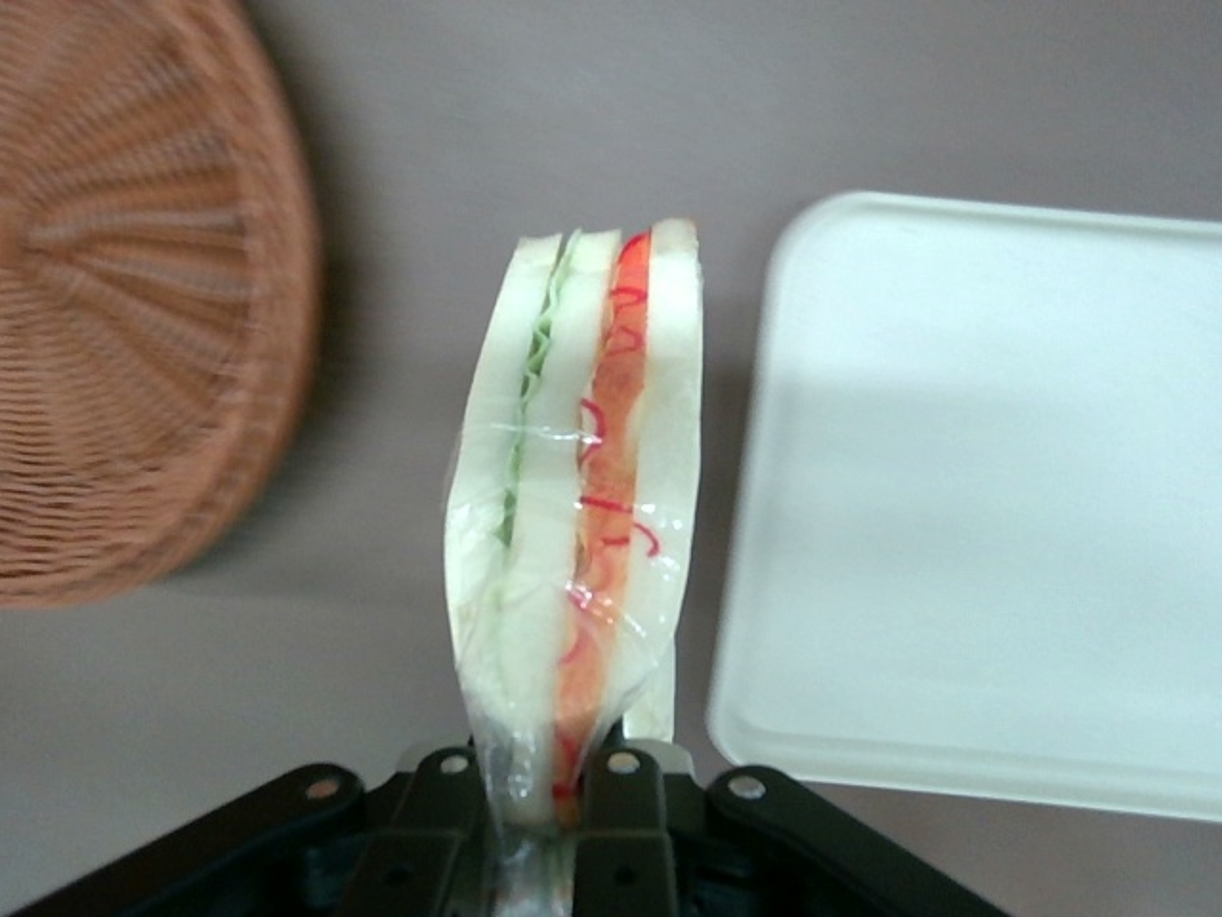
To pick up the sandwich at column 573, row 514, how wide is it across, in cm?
4.7 cm
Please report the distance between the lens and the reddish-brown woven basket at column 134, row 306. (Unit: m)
0.299 m
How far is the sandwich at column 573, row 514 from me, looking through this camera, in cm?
13.9 cm
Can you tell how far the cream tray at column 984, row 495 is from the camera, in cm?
31.8 cm
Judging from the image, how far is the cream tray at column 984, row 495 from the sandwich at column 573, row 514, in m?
0.244 m
